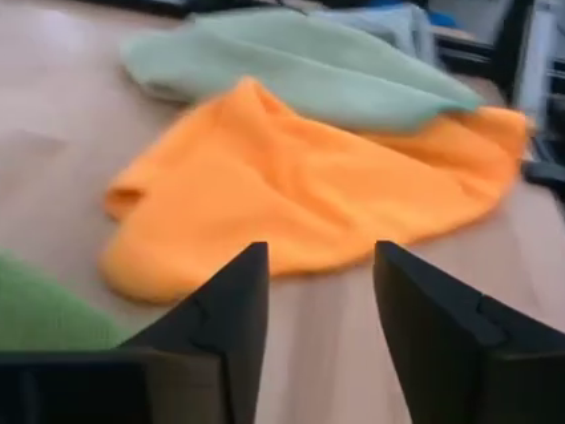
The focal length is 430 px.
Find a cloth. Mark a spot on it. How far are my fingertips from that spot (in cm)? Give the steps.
Where the fingertips would meet: at (323, 263), depth ≈ 11.0 cm
Cloth: at (251, 176), depth ≈ 29.3 cm
Forward = object depth − fingertip depth = 29.3 − 11.0 = 18.3 cm
Right of the fingertips ≈ -3.2 cm
Down from the fingertips ≈ -2.7 cm
Straight-line distance = √(forward² + right² + down²) = √(18.3² + (-3.2)² + (-2.7)²) = 18.8 cm
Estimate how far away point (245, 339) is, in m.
0.073
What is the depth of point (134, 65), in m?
0.389
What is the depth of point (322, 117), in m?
0.343
